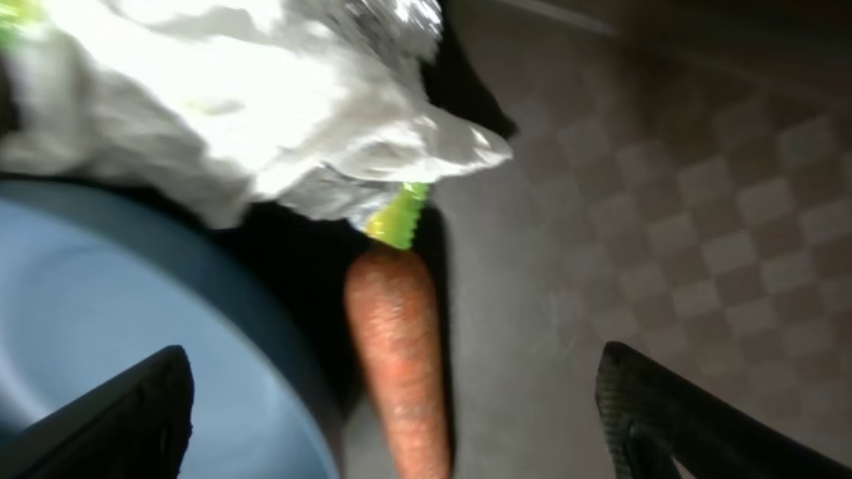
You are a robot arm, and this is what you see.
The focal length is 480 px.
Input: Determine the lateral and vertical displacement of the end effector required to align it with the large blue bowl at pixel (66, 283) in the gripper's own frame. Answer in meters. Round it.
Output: It's 0.13 meters to the left and 0.04 meters down in the gripper's frame.
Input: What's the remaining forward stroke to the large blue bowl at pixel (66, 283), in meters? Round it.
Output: That'd be 0.09 meters.
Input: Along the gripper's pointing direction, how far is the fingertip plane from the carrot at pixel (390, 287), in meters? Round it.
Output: The carrot at pixel (390, 287) is 0.05 meters ahead.
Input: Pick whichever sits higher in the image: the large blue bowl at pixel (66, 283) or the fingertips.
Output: The large blue bowl at pixel (66, 283) is higher in the image.
